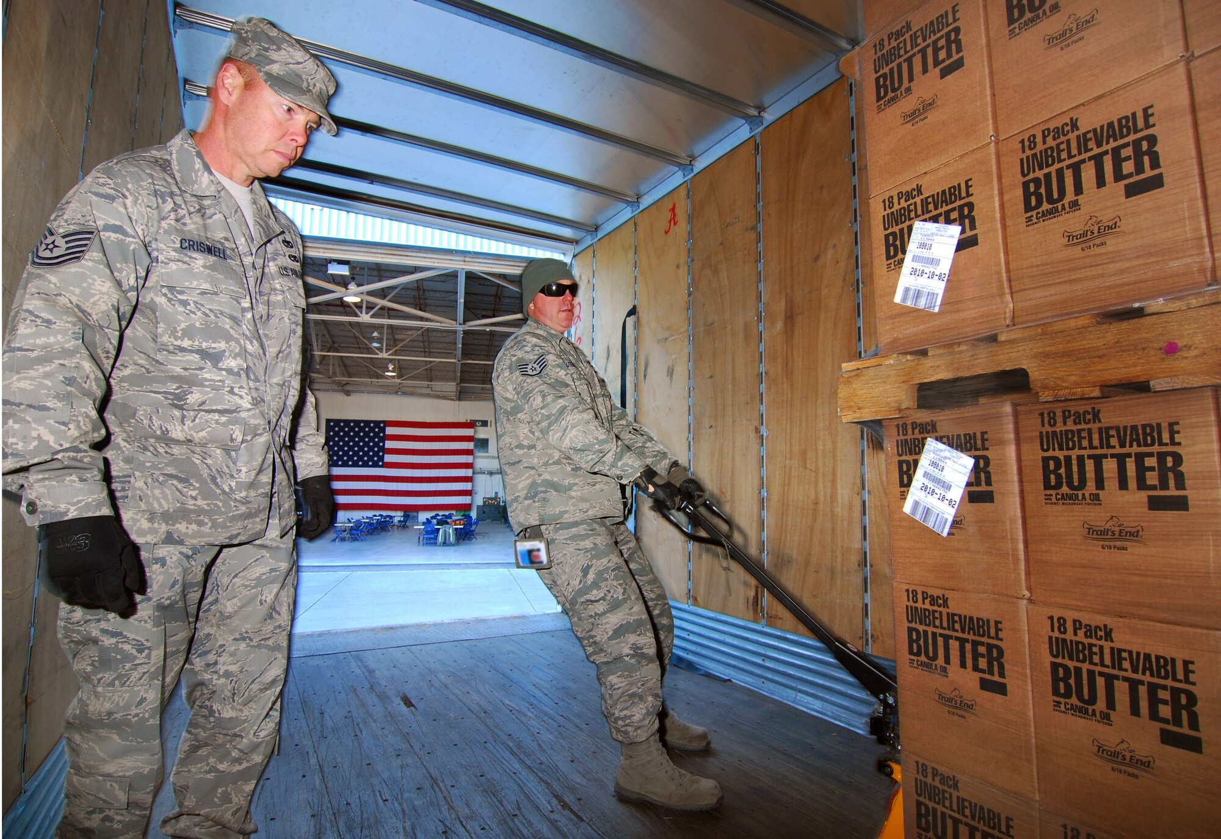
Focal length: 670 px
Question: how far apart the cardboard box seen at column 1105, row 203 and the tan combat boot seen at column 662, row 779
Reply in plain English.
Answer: Looks like 1.5 meters.

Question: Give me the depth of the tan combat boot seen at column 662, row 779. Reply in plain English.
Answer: Around 1.7 meters.

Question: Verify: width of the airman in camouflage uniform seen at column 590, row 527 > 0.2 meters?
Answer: yes

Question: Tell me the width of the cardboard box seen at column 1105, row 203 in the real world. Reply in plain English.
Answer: Approximately 0.4 meters.

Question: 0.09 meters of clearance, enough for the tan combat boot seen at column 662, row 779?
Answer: no

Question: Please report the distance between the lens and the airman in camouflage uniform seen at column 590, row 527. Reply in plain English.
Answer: About 2.0 meters from the camera.

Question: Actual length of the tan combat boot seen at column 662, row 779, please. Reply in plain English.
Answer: Approximately 0.3 meters.

